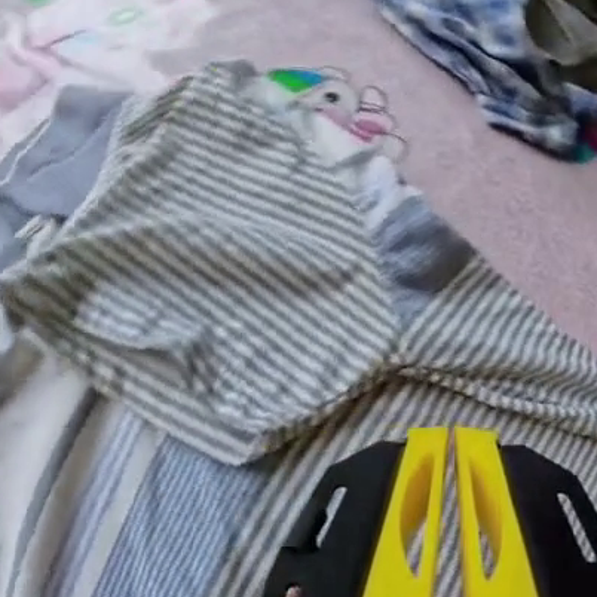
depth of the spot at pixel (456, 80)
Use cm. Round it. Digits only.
42
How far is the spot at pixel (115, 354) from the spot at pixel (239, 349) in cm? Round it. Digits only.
8
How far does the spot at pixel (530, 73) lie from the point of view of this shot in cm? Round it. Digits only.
39
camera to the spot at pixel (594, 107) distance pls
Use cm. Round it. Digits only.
39
